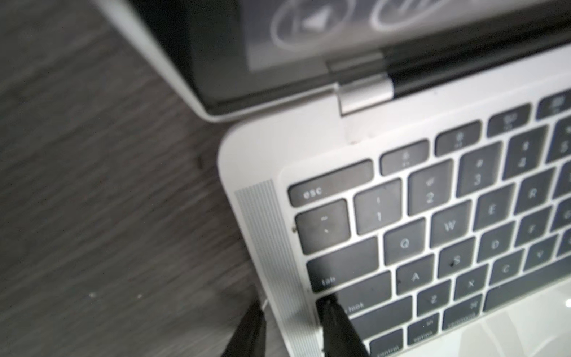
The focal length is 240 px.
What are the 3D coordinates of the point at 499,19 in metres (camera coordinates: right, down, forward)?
(0.055, -0.038, 0.061)

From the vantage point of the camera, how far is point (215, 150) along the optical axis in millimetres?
61

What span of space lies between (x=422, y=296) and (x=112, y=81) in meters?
0.121

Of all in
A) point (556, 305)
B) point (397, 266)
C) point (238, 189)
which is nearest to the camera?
point (238, 189)

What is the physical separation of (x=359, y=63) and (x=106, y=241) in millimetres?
77

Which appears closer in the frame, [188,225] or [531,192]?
[188,225]

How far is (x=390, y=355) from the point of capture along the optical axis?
10.9 centimetres

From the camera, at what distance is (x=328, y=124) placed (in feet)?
0.203

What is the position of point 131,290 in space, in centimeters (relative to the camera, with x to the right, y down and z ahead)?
(-4.4, 3.0, 6.9)

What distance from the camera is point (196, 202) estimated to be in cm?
6.3

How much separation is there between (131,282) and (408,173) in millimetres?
87

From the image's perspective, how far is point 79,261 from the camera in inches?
2.50

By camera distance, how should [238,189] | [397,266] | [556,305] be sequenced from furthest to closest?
[556,305]
[397,266]
[238,189]

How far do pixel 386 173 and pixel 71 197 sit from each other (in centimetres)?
8.2

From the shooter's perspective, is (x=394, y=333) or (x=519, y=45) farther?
(x=394, y=333)

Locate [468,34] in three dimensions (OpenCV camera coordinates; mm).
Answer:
(47, -35, 62)

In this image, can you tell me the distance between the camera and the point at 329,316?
0.280 feet

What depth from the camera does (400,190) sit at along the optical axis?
0.076 m

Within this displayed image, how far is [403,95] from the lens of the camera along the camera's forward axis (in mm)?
63

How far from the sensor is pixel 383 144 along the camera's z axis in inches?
2.68

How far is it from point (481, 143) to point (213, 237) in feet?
0.284

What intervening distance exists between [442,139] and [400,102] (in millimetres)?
19
